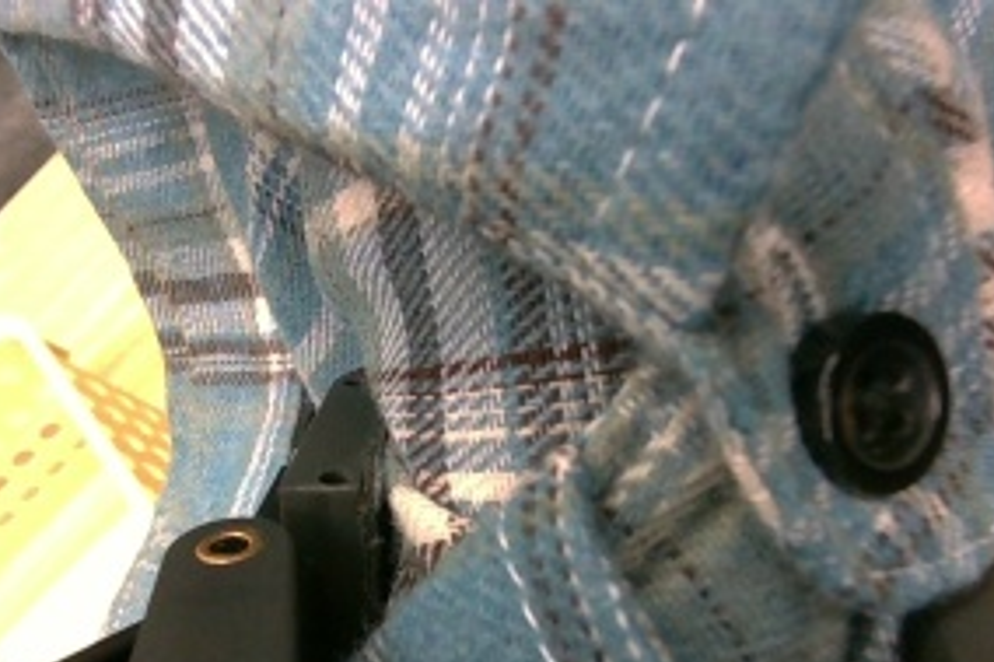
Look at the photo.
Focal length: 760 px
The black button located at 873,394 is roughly 1.2 centimetres across.
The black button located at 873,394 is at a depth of 5.8 centimetres.
